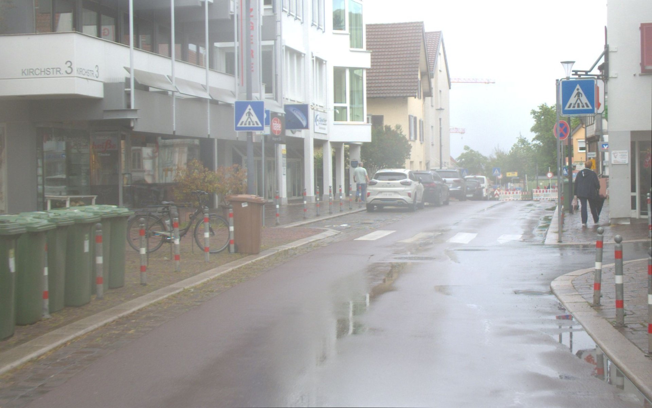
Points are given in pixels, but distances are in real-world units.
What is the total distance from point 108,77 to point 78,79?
1.35 metres

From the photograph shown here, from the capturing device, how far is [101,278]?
14105 millimetres

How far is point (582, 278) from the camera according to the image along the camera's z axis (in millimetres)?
16624

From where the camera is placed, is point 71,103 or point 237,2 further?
point 237,2

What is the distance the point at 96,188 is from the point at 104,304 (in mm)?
18232

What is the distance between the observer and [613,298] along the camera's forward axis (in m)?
13.4

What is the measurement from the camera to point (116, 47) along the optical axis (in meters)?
28.3

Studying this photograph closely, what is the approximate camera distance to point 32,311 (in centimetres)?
1136

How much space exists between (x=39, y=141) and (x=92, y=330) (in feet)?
59.0

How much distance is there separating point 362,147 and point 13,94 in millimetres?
38416

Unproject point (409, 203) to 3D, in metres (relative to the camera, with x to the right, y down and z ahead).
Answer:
(3.05, 0.13, 41.51)

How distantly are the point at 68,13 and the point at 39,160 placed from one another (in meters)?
5.05

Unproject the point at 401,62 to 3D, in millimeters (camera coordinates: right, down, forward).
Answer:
(4910, -8644, 73955)

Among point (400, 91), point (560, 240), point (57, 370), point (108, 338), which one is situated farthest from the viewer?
point (400, 91)

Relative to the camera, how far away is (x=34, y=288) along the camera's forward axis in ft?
37.2

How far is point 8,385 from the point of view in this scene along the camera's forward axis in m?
8.54

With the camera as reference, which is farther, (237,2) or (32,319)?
(237,2)

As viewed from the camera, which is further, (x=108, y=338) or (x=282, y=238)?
(x=282, y=238)

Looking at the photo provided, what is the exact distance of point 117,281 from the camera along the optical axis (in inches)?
585

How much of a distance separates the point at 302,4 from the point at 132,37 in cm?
1634

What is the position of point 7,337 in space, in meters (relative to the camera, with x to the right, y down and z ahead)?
(-2.77, 1.20, 10.22)

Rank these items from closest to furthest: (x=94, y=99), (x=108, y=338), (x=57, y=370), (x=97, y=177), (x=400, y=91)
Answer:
1. (x=57, y=370)
2. (x=108, y=338)
3. (x=94, y=99)
4. (x=97, y=177)
5. (x=400, y=91)

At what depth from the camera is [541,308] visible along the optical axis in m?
13.6
